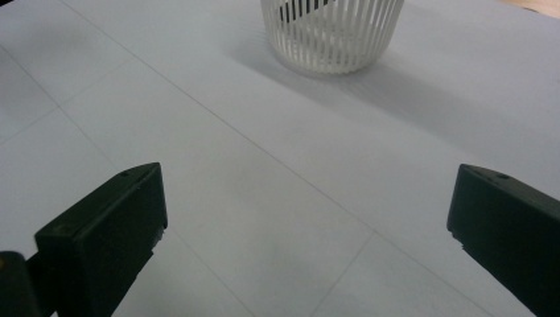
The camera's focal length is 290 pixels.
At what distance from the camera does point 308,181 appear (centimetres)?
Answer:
The depth is 22.0 centimetres.
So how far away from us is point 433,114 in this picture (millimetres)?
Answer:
Point 433,114 sits about 242 millimetres away.
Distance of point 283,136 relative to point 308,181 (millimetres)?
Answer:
The distance is about 47 millimetres.
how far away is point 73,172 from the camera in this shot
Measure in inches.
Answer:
Roughly 9.6 inches from the viewpoint.
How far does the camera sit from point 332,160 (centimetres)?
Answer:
22.7 centimetres, roughly.
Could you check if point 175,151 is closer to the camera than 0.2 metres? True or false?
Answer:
False.
